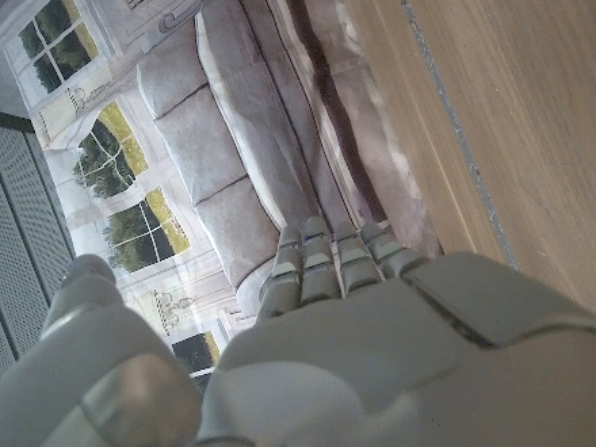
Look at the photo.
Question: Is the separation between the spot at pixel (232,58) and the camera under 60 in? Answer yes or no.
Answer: yes

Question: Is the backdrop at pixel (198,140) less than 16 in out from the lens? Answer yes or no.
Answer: no

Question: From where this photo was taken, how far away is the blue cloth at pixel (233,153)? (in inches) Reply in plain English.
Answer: I don't see the blue cloth anywhere in the frame.

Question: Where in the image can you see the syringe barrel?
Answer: I don't see the syringe barrel anywhere in the frame.

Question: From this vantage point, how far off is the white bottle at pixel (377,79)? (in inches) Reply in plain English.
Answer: I don't see a white bottle.

